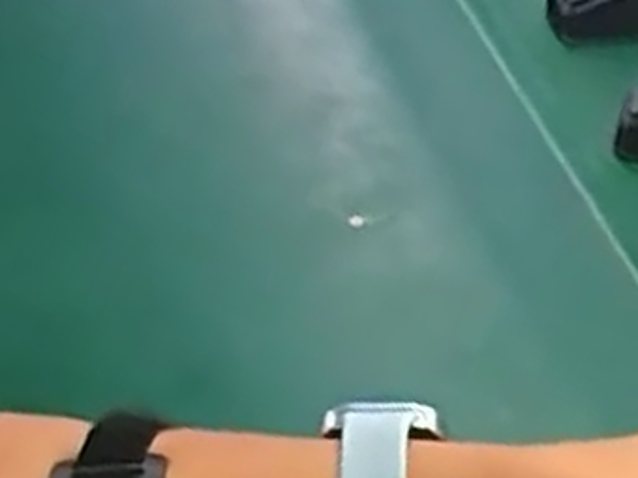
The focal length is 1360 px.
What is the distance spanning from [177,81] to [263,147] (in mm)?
85

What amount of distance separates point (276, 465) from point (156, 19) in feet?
1.280

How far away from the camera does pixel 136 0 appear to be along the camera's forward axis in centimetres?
76.6

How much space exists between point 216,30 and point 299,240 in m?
0.188

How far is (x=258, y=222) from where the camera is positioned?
0.609 metres

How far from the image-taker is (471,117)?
0.674m

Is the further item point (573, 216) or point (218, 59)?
point (218, 59)

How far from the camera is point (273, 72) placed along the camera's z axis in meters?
0.714

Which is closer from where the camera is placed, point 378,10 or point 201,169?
point 201,169

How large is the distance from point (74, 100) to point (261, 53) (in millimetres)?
100

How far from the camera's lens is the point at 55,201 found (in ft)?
2.103

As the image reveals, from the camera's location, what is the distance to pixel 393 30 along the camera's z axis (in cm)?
72.7

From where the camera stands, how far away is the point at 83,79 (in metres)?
0.722

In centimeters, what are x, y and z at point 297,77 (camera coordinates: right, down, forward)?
(-1.1, -8.3, 70.6)

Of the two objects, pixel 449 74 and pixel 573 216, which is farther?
pixel 449 74

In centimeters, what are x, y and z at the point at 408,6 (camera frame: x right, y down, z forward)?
(4.8, -12.5, 73.9)

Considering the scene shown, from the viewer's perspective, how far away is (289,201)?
2.003 ft

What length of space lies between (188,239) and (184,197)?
3.1 cm

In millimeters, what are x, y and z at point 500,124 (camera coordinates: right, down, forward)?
(90, -57, 673)

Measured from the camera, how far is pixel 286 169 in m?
0.628
